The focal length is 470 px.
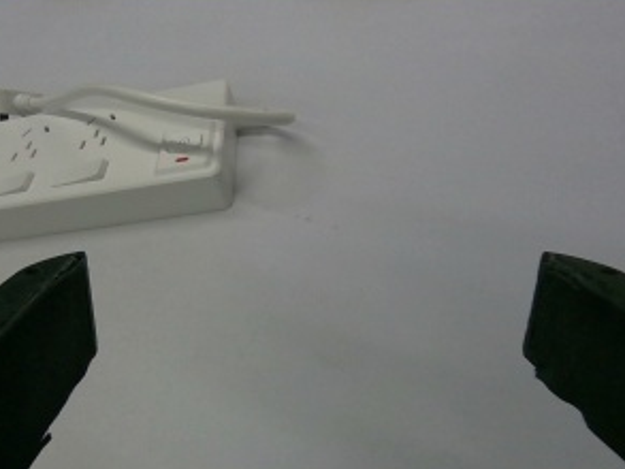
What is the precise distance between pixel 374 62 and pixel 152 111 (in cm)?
14.7

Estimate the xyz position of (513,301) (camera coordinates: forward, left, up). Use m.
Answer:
(0.186, -0.076, -0.026)

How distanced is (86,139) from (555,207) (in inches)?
9.54

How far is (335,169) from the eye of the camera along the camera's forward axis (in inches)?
9.76

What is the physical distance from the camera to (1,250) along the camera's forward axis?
240 mm

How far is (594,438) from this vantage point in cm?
15.2

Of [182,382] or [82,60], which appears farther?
[82,60]

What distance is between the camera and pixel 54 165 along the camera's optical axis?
242mm

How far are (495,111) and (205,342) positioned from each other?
194mm

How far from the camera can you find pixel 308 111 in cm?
28.4

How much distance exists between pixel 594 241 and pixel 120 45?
0.372 meters

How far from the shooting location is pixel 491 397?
16.3 centimetres

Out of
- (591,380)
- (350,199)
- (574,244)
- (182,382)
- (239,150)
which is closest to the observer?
(591,380)

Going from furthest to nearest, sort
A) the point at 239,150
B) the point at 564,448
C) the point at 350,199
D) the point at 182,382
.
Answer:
the point at 239,150 > the point at 350,199 > the point at 182,382 > the point at 564,448

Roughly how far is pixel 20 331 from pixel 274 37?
13.02 inches

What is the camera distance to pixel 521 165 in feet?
0.761

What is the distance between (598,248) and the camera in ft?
0.646

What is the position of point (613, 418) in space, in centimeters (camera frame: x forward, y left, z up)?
(7.8, -4.7, -2.9)

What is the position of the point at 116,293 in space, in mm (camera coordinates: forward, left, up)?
(211, 93, -28)

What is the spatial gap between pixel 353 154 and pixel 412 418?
0.141m

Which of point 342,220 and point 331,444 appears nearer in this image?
point 331,444

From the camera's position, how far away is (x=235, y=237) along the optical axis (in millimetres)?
225

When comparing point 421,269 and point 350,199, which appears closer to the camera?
point 421,269
